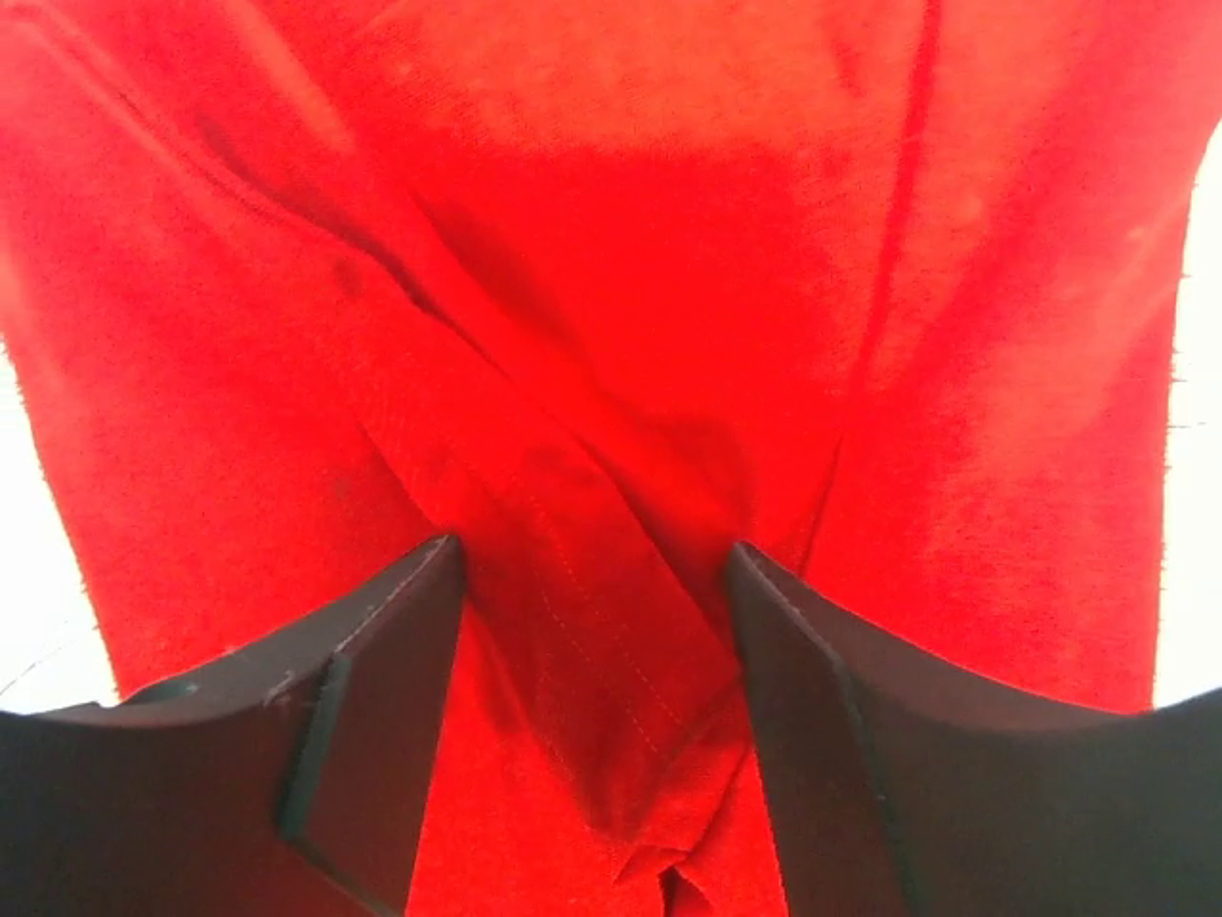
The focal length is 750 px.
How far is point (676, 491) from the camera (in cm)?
14.6
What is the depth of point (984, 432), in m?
0.139
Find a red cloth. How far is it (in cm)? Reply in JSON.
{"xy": [608, 291], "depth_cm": 13.9}
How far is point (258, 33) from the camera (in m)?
0.131
